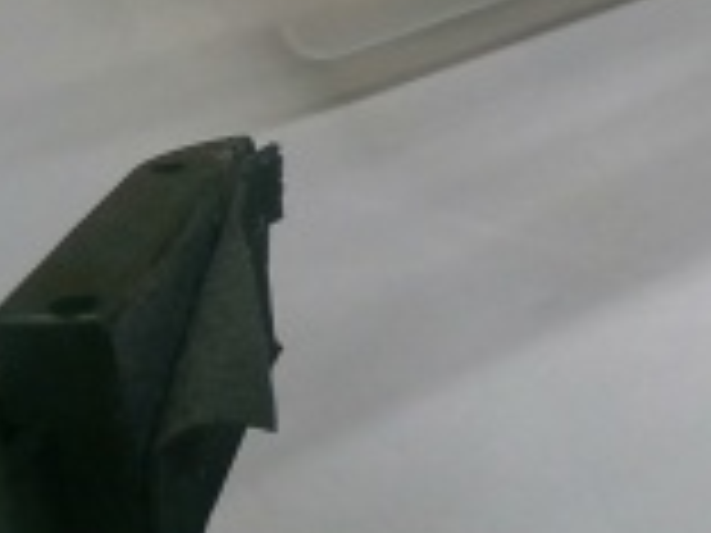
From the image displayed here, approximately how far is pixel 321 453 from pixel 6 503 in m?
0.097

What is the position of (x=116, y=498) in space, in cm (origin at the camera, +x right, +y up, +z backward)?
(-1.8, -1.8, -8.2)

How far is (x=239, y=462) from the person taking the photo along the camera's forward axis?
16.2 cm

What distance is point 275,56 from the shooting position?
217 millimetres

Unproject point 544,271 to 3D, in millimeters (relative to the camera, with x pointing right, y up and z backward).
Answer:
(36, -1, -184)

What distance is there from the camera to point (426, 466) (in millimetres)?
162

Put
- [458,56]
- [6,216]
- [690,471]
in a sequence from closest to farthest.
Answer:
[690,471], [6,216], [458,56]

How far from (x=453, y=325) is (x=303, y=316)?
27mm

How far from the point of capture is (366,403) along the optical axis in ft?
0.553

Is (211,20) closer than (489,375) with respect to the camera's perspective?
No

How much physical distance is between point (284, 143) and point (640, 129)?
0.245 feet

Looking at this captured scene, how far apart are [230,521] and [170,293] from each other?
7.8cm

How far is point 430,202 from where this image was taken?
0.194 meters

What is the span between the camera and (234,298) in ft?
0.326

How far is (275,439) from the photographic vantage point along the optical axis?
0.165 meters

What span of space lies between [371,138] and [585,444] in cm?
7.7

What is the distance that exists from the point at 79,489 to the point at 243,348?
0.023 m

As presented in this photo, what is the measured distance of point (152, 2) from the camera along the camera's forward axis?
22.6 cm

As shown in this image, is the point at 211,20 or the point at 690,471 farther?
the point at 211,20

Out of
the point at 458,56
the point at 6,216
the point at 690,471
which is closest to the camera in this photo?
the point at 690,471

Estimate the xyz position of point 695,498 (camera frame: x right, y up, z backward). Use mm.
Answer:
(56, -39, -158)

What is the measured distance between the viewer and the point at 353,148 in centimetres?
20.2
